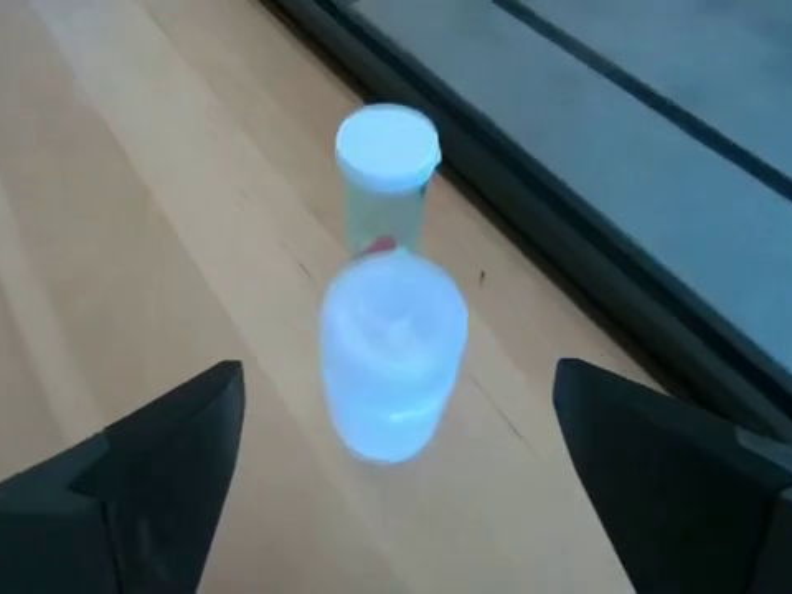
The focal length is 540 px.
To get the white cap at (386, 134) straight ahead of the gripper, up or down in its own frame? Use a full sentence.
In the end effector's frame, pointing straight at the white cap at (386, 134) requires the gripper to move up.

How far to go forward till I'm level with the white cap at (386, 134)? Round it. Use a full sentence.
Along the tool axis, the white cap at (386, 134) sits beyond the tool tip by 2 in.

